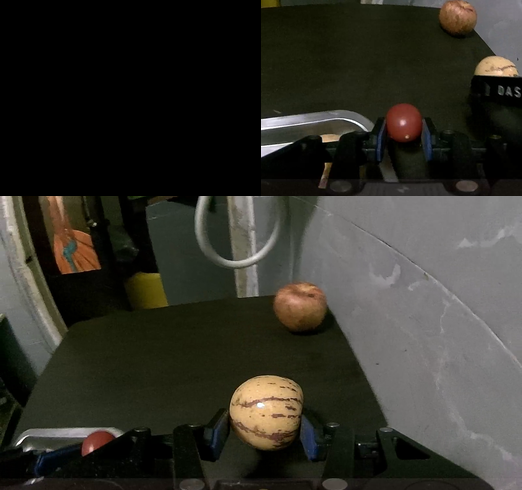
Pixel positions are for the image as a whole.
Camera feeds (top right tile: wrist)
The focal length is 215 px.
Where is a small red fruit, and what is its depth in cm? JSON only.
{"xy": [404, 122], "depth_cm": 15.0}
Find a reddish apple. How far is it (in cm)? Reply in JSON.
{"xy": [457, 17], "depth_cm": 33.5}
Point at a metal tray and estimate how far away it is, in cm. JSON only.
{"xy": [285, 120], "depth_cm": 17.3}
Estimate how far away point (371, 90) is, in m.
0.243
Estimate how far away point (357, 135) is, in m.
0.105
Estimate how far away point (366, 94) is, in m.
0.237
